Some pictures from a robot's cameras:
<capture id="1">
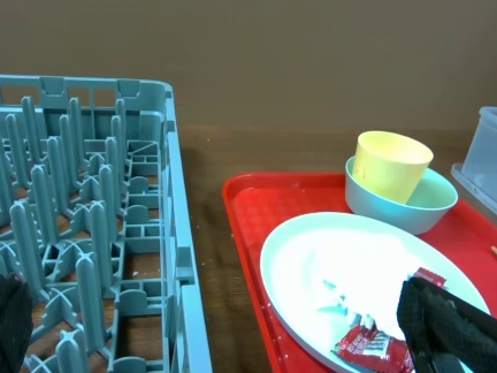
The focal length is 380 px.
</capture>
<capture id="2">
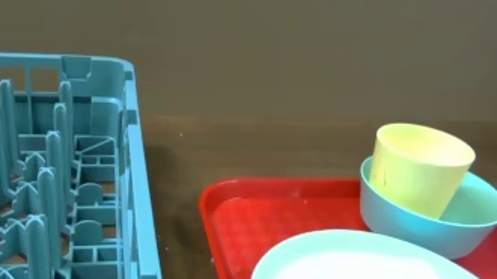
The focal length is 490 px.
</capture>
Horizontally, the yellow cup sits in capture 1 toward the right.
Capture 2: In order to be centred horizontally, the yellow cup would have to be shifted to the left.
